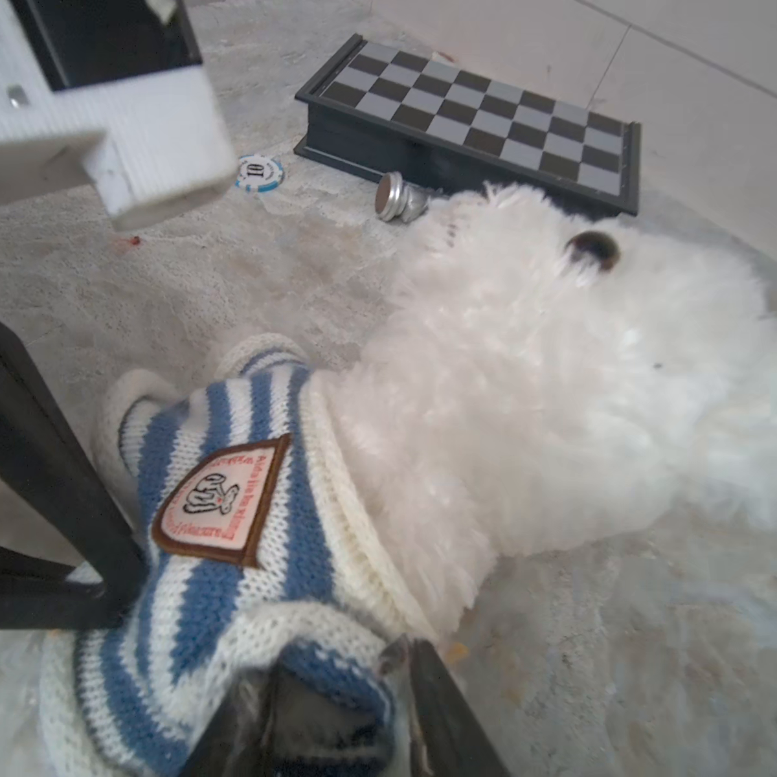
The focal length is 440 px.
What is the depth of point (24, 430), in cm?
9.2
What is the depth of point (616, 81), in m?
0.39
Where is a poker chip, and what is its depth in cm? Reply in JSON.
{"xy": [262, 173], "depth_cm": 32.7}
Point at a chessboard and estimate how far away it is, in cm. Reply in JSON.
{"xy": [409, 114], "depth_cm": 32.3}
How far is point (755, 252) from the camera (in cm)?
34.8
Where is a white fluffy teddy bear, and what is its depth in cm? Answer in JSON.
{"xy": [582, 381], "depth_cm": 11.6}
